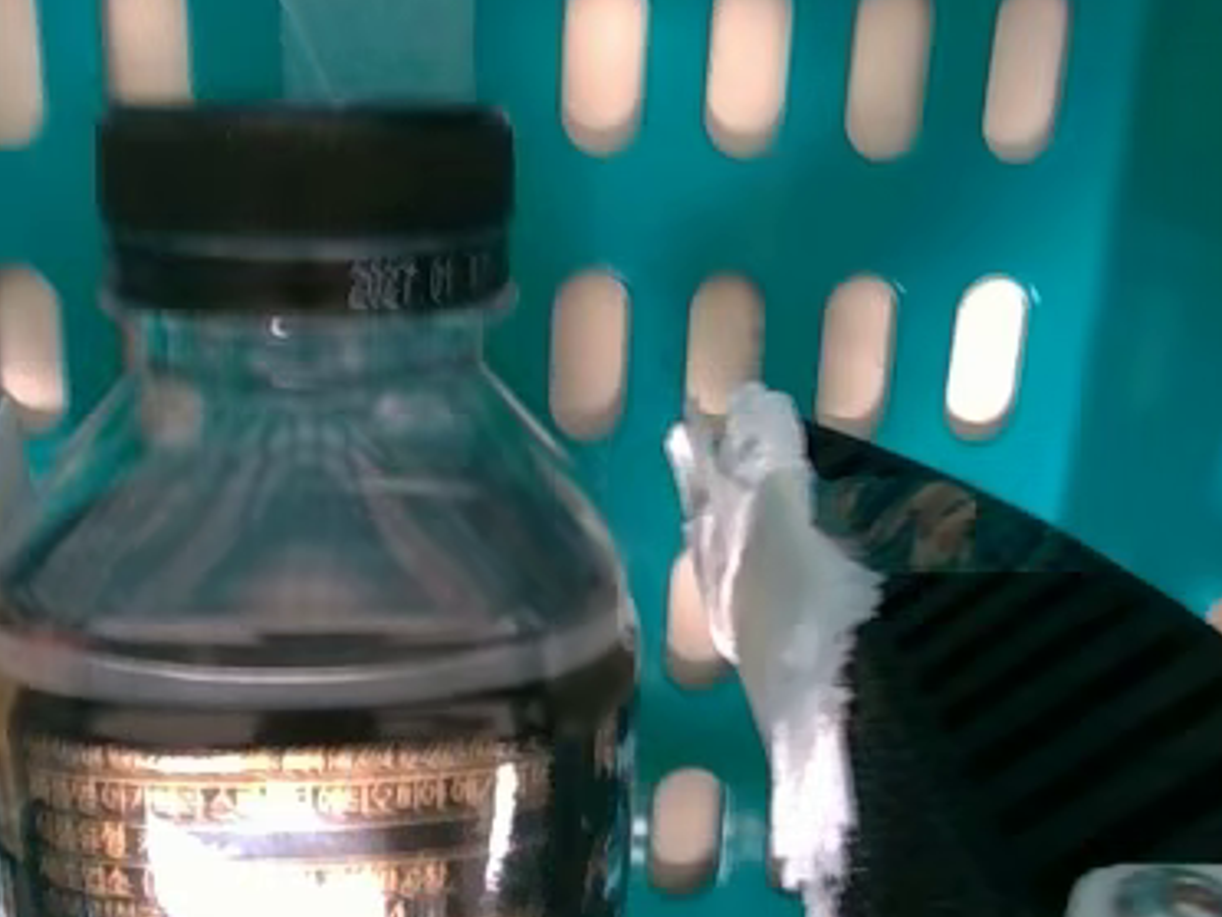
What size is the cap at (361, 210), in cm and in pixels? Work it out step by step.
Physical size ~ 3.8 cm
Edges: (103, 210), (510, 210)
Apparent size = 510 - 103 = 407 px
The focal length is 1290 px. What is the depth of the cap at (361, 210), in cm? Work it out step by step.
Distance from the camera = focal length * physical size / apparent size = 1290 * 3.8 / 407 = 12.0 cm
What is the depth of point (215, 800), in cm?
10.7
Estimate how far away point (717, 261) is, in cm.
17.0
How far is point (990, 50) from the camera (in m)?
0.16
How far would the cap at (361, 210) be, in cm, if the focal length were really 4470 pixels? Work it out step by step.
Distance from the camera = focal length * physical size / apparent size = 4470 * 3.8 / 407 = 41.7 cm
